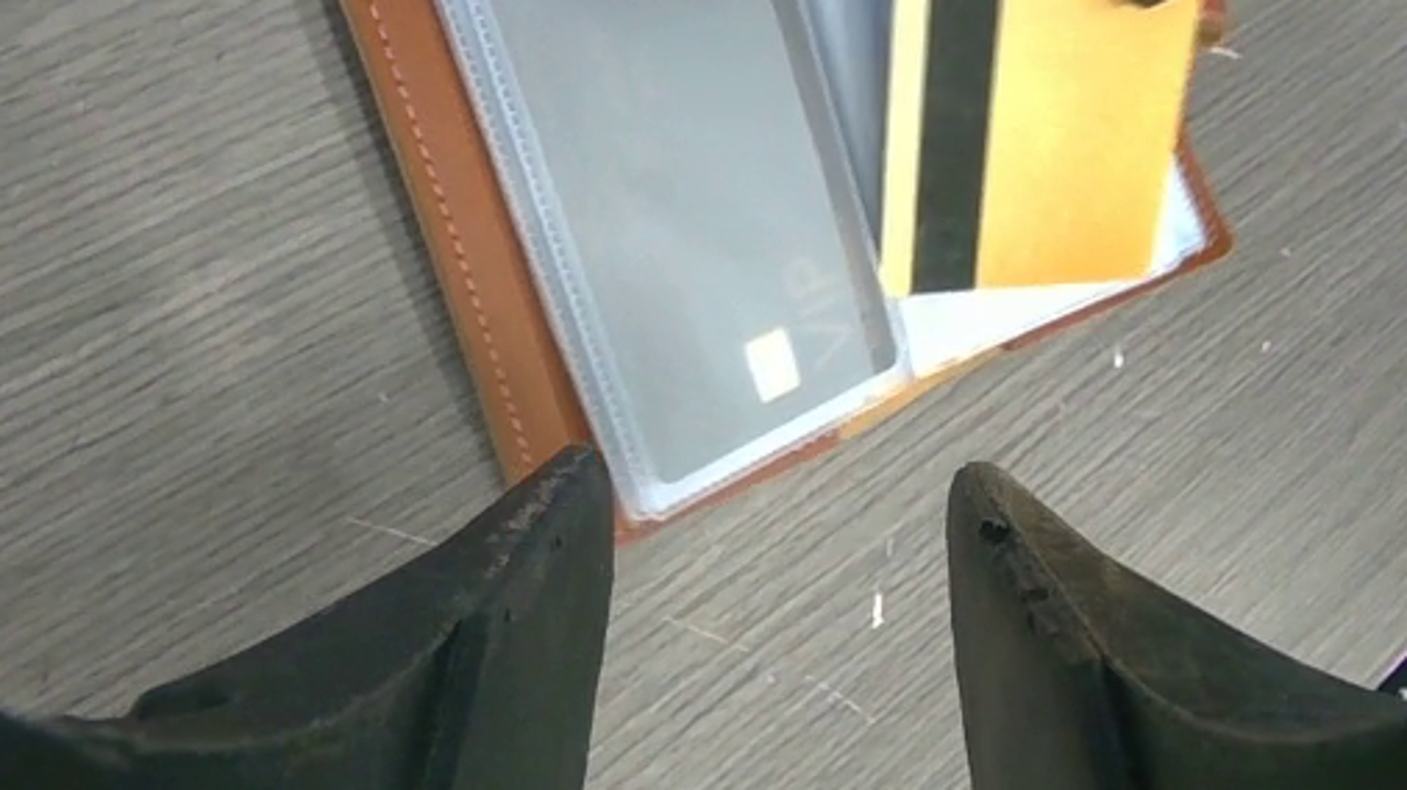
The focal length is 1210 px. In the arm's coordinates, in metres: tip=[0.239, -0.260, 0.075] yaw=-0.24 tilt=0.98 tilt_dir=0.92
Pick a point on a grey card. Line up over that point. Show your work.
Grey card: pixel (688, 190)
Going straight down, the gripper lands at: (591, 440)
Gap right in the image ≈ 0.012 m
Gap up in the image ≈ 0.041 m
Image right, in the arm's axes = (cos(yaw), sin(yaw)) = (cos(-0.24), sin(-0.24)) = (0.971, -0.238)
Image up, in the arm's axes = (-sin(yaw), cos(yaw)) = (0.238, 0.971)
Move = gap right · image right + gap up · image up = 0.012 · (0.971, -0.238) + 0.041 · (0.238, 0.971) = (0.021, 0.037) m
New position = tip + move = (0.239, -0.260) + (0.021, 0.037) = (0.260, -0.223) m
Length of the move = √(0.021² + 0.037²) = 0.043 m
Lined up to begin with (within 0.02 m)? 0.043 ≥ 0.02, so no
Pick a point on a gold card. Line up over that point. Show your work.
Gold card: pixel (1021, 51)
Going straight down, the gripper lands at: (591, 440)
Gap right in the image ≈ 0.061 m
Gap up in the image ≈ 0.065 m
Image right, in the arm's axes = (cos(yaw), sin(yaw)) = (cos(-0.24), sin(-0.24)) = (0.971, -0.238)
Image up, in the arm's axes = (-sin(yaw), cos(yaw)) = (0.238, 0.971)
Move = gap right · image right + gap up · image up = 0.061 · (0.971, -0.238) + 0.065 · (0.238, 0.971) = (0.075, 0.049) m
New position = tip + move = (0.239, -0.260) + (0.075, 0.049) = (0.314, -0.211) m
Length of the move = √(0.075² + 0.049²) = 0.090 m
Lined up to begin with (within 0.02 m)? 0.090 ≥ 0.02, so no
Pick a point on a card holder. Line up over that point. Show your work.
Card holder: pixel (382, 51)
Going straight down, the gripper lands at: (591, 440)
Gap right in the image ≈ -0.036 m
Gap up in the image ≈ 0.058 m
Image right, in the arm's axes = (cos(yaw), sin(yaw)) = (cos(-0.24), sin(-0.24)) = (0.971, -0.238)
Image up, in the arm's axes = (-sin(yaw), cos(yaw)) = (0.238, 0.971)
Move = gap right · image right + gap up · image up = -0.036 · (0.971, -0.238) + 0.058 · (0.238, 0.971) = (-0.021, 0.065) m
New position = tip + move = (0.239, -0.260) + (-0.021, 0.065) = (0.218, -0.195) m
Length of the move = √((-0.021)² + 0.065²) = 0.068 m
Lined up to begin with (within 0.02 m)? 0.068 ≥ 0.02, so no
